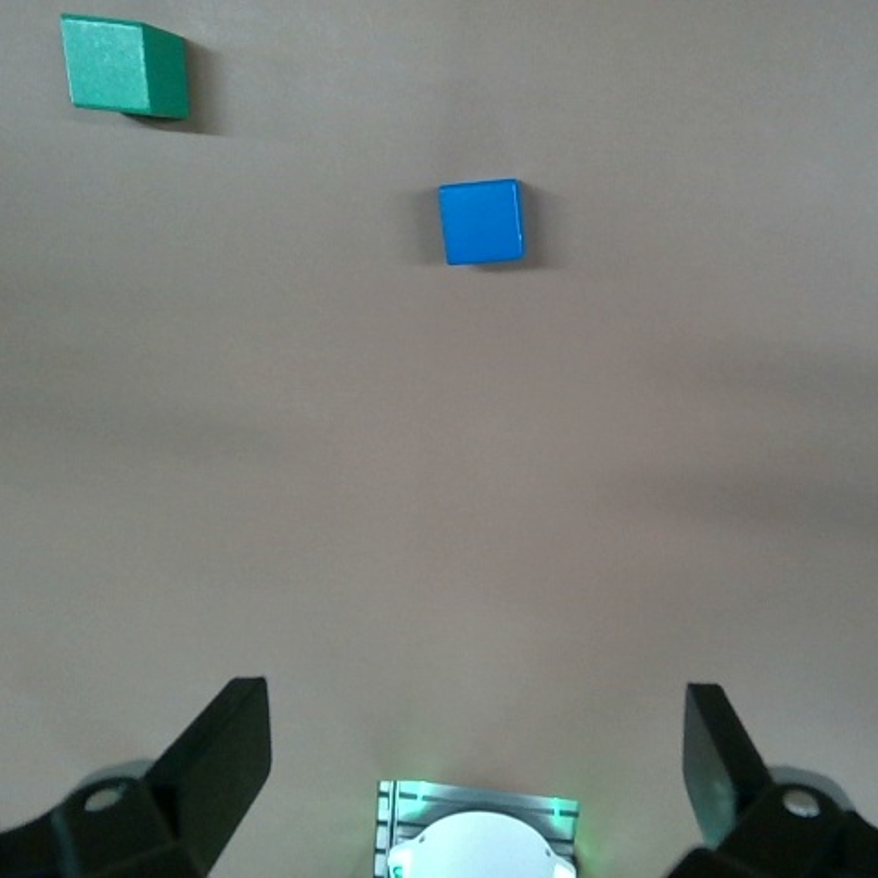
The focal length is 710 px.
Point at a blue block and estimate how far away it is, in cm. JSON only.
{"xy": [483, 209], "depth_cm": 44.4}
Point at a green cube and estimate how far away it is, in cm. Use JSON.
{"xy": [127, 64], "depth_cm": 41.8}
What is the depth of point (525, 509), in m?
0.57
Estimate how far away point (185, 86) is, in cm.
46.0
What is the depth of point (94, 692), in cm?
65.3
